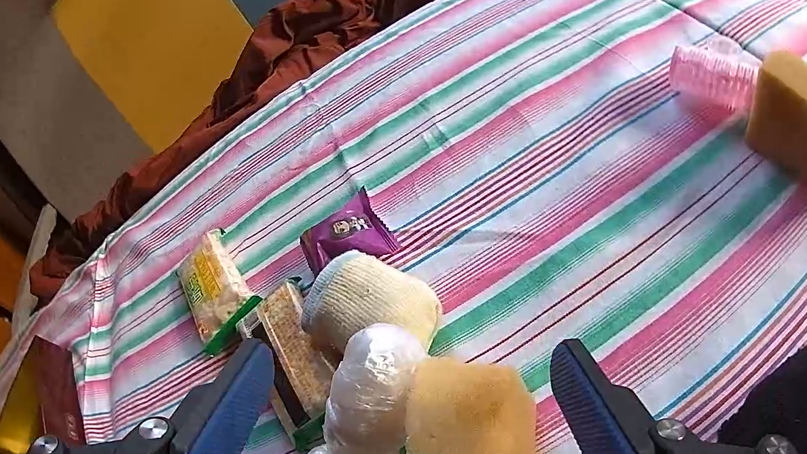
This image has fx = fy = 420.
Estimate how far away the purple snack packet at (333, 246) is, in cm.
27.0
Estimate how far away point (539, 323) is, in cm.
20.2
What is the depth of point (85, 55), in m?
0.691
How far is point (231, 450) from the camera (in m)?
0.082
